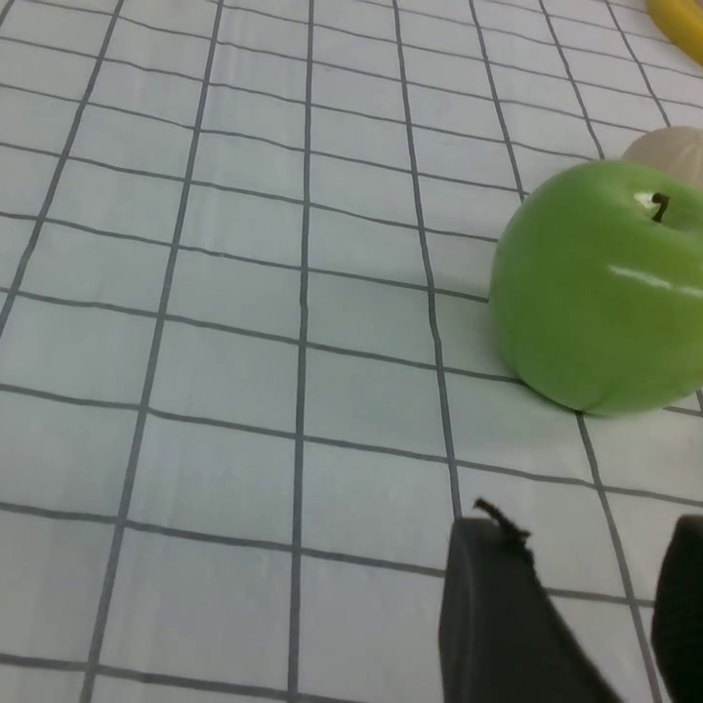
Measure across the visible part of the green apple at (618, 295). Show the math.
True size: about 7.6 cm
Opposite edges: (568, 406), (672, 179)
Size in pixels = sqrt((672 - 568)^2 + (406 - 179)^2) = 250 px
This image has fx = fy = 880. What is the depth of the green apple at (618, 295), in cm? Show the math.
Distance = focal length * true size / size in pixels = 880 * 7.6 / 250 = 26.8 cm
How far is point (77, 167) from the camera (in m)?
0.335
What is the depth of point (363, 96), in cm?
41.6
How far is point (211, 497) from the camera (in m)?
0.243
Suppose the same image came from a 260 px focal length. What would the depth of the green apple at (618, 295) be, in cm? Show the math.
Distance = focal length * true size / size in pixels = 260 * 7.6 / 250 = 7.9 cm
